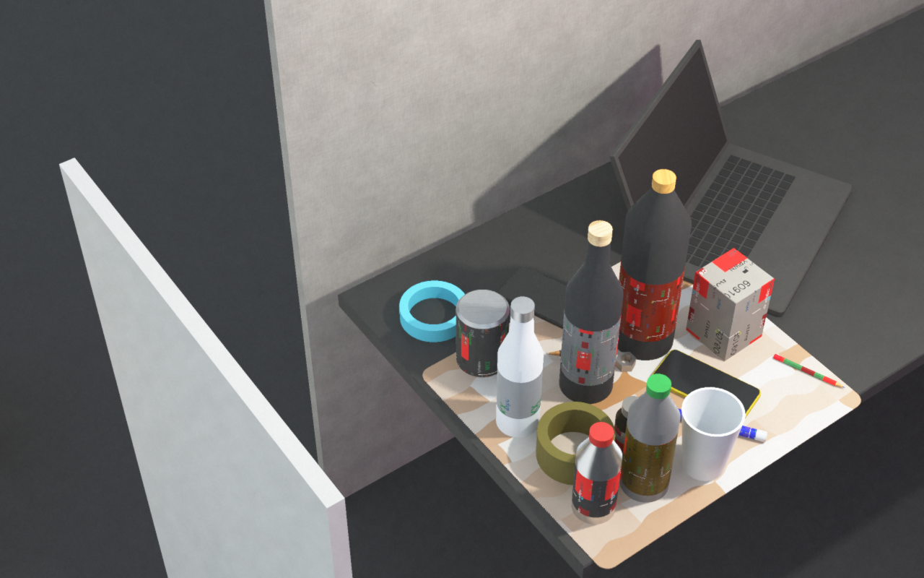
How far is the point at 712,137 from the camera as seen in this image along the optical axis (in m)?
2.35

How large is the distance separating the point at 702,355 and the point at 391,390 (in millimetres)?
684

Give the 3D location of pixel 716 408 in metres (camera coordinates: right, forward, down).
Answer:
(0.336, 1.921, 0.158)

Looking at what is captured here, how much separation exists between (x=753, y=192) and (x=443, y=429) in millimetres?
790

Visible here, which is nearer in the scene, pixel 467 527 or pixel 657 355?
pixel 657 355

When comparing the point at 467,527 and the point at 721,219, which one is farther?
the point at 467,527

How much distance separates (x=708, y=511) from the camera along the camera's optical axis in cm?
268.0

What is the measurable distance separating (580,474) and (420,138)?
0.64m

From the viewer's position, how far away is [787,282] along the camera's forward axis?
217.6 centimetres

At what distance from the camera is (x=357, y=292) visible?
2.18 meters

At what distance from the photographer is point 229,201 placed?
3.27 meters

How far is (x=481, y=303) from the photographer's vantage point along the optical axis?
6.597ft

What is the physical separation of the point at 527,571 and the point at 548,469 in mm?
710

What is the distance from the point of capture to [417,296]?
215.6 centimetres

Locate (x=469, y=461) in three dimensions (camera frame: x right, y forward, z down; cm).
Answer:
(1.4, 276.0, 32.6)

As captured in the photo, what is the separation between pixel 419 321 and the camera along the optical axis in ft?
6.91

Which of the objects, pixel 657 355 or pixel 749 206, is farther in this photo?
pixel 749 206

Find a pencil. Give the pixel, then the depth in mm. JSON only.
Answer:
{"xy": [807, 371], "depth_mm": 2061}
